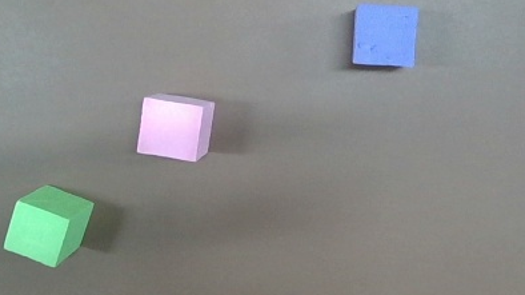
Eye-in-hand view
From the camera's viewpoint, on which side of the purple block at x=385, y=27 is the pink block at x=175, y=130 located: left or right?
Left.
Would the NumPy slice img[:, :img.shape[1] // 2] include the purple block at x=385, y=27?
No.
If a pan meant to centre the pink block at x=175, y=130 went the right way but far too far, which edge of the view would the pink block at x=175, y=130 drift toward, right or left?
Right.
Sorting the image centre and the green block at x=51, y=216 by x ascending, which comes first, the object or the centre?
The object.
